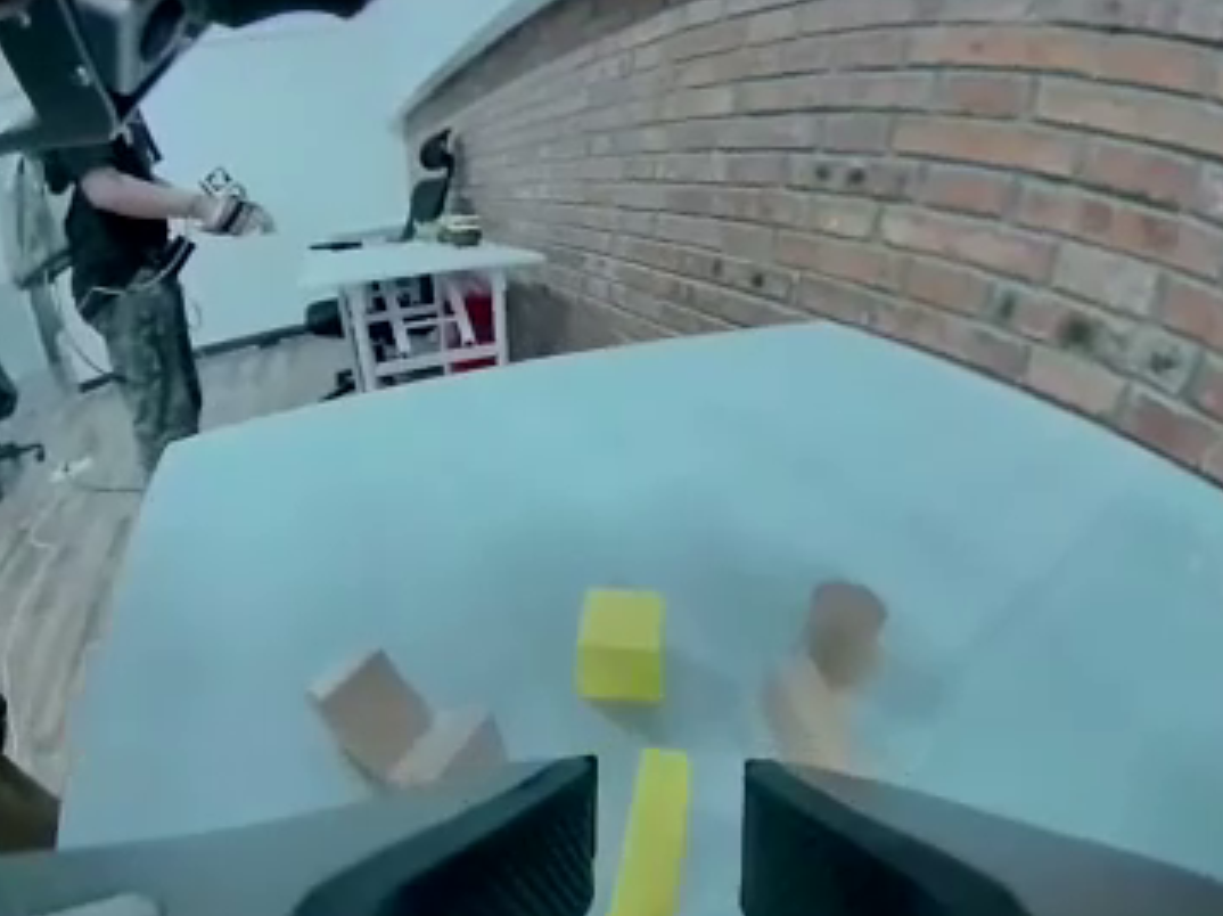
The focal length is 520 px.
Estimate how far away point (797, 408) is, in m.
0.441
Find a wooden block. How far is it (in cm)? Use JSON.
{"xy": [397, 726], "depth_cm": 15.7}
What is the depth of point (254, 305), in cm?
281.4
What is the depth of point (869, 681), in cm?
20.6
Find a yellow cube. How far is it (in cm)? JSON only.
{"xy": [623, 651], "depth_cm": 17.7}
